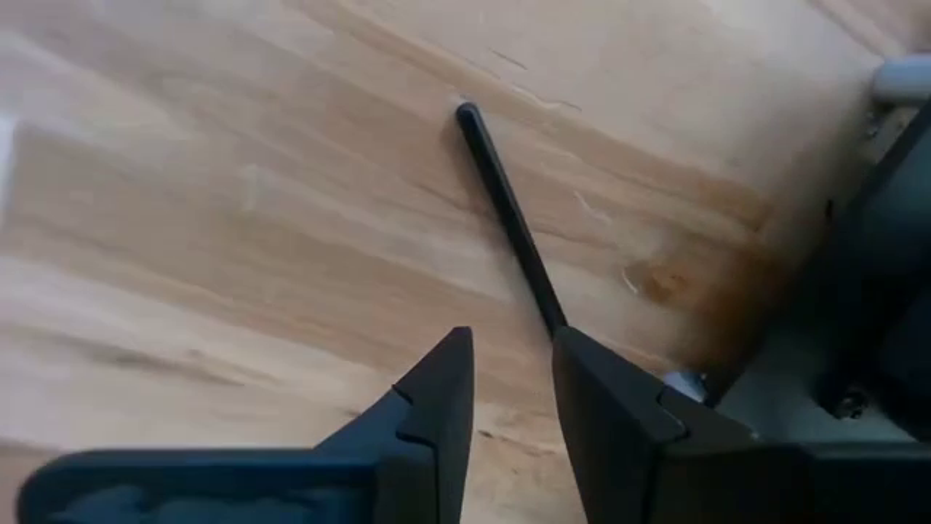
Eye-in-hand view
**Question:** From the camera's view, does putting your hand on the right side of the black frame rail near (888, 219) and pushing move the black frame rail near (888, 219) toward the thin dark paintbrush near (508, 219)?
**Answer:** yes

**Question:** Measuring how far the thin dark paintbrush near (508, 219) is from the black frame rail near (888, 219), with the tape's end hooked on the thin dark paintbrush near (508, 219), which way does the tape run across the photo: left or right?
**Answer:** right

